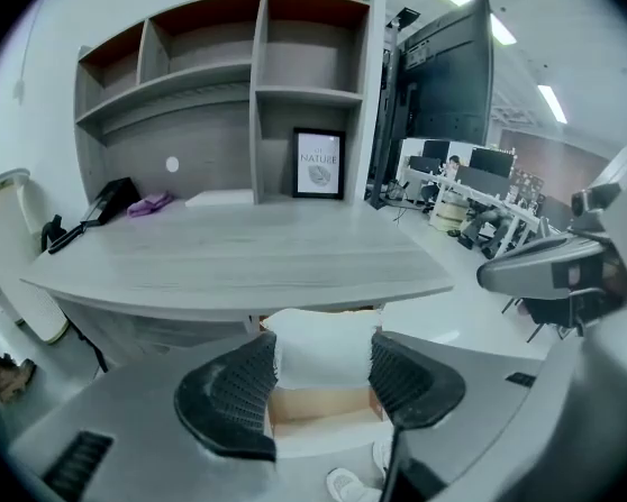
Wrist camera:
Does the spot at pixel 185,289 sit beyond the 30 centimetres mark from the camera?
No
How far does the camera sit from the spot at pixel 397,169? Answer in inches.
117.1 inches
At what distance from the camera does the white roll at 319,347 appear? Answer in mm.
87 millimetres
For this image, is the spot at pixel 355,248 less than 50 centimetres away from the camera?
Yes
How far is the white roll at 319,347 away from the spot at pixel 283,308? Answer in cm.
8.1 centimetres
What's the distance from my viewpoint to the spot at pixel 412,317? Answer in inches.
39.2 inches
